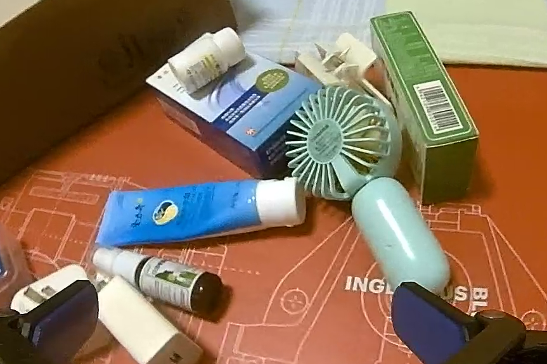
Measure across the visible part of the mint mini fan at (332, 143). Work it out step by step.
Real size ≈ 6.7 cm
Edge pixels: (286, 143), (401, 143)
Size in pixels = 401 − 286 = 115 px
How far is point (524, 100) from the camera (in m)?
0.290
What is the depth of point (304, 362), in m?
0.234
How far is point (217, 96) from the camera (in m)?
0.310
